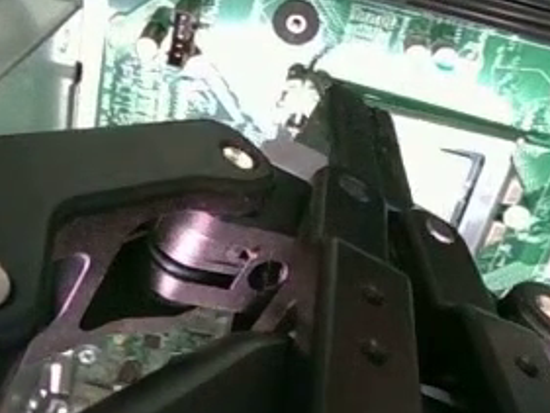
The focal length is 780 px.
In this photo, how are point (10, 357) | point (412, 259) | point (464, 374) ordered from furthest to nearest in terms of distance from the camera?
point (412, 259)
point (464, 374)
point (10, 357)

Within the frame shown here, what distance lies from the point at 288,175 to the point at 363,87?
0.08m

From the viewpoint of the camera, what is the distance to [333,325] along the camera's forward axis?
0.09 m

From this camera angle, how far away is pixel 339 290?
0.300 ft

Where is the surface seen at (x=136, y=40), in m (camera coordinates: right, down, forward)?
(-0.037, -0.044, 0.205)

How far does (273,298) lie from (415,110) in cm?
10.9

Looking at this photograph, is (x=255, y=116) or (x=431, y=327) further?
(x=255, y=116)

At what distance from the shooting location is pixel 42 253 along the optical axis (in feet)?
0.26

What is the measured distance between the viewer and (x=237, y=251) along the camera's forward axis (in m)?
0.11

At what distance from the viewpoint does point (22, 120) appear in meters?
0.19

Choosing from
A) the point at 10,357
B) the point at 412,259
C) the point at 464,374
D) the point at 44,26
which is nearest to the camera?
the point at 10,357

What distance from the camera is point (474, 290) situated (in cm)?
11.6

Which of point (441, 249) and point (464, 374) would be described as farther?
point (441, 249)

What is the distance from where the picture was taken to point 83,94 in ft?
0.73

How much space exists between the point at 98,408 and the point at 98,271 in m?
0.03

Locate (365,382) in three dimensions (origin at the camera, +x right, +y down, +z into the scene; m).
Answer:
(0.009, 0.018, 0.079)

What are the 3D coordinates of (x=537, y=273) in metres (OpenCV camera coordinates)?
(0.078, 0.020, 0.228)

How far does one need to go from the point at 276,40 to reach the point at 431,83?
0.137 ft

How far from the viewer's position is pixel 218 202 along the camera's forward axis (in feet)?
0.35

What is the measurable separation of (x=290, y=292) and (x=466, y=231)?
0.420ft

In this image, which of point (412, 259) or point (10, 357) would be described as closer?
point (10, 357)

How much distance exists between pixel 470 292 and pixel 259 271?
3.2cm

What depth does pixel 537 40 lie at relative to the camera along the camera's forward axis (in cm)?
18.9
